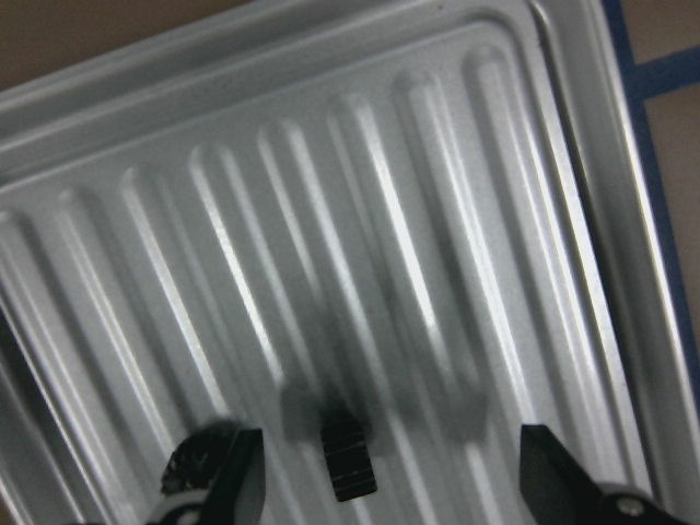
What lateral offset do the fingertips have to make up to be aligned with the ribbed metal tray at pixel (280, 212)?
Roughly 0.033 meters to the left for the ribbed metal tray at pixel (280, 212).
